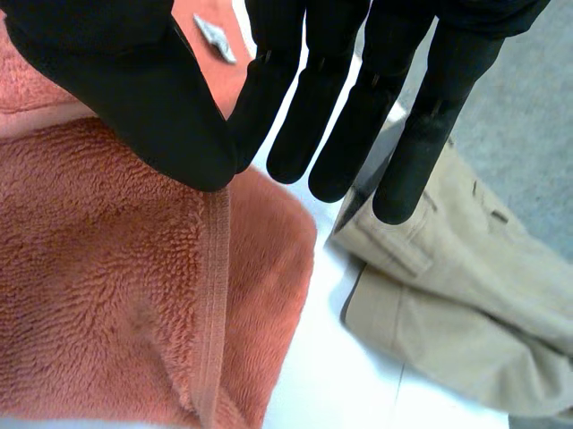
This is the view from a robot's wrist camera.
> Estimate how far from the lens point 508,402 is. (in cm) Roughly is fine.
26 cm.
> Depth reading at point 416,301 (cm)? Roughly is fine.
24 cm.
> Give an estimate of the distance between point 324,357 and point 451,172. (in cm) Roughly is fine.
19 cm.
> Give an estimate of the distance between point 433,408 and point 363,290. (in cm) Roughly is fine.
11 cm.
> Point 451,172 and point 469,259: which one is nearer to the camera?
Point 469,259.
> What is the distance between the camera and point 433,408 (cm)? Roughly is fine.
26 cm.
> Compute the depth difference, point 363,290 minus point 324,357. (in cm) Roughly is fine.
4 cm.
> distance from point 416,301 to point 469,259 (cm)? Roughly is fine.
4 cm.
